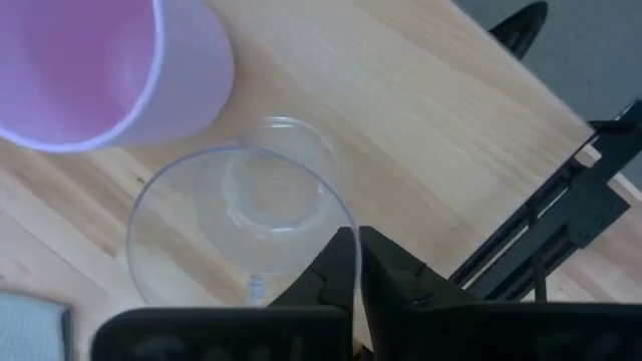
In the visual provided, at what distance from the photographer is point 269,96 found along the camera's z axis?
0.651 feet

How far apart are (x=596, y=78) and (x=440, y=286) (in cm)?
141.1

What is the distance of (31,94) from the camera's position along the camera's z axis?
0.449 feet

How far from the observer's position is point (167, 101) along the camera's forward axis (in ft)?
0.409

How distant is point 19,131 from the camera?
11.9 centimetres

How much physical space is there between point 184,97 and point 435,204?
0.501 feet

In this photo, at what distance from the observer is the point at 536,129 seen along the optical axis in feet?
0.621

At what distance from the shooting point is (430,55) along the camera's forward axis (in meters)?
0.187

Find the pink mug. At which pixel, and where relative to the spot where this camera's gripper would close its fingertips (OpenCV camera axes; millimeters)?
(90, 69), offset (-133, -78, 61)

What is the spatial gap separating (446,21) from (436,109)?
49 mm

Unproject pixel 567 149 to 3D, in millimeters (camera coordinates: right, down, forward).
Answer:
(144, -19, 189)

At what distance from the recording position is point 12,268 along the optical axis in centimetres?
40.1

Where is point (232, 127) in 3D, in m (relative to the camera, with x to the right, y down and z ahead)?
(-0.056, -0.034, 0.203)

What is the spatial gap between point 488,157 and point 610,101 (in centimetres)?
128.3

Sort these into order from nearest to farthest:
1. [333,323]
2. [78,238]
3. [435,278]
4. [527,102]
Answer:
[333,323], [435,278], [527,102], [78,238]

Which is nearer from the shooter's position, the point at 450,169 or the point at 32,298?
the point at 450,169

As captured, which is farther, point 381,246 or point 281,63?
point 281,63

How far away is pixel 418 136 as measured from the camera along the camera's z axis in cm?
19.5
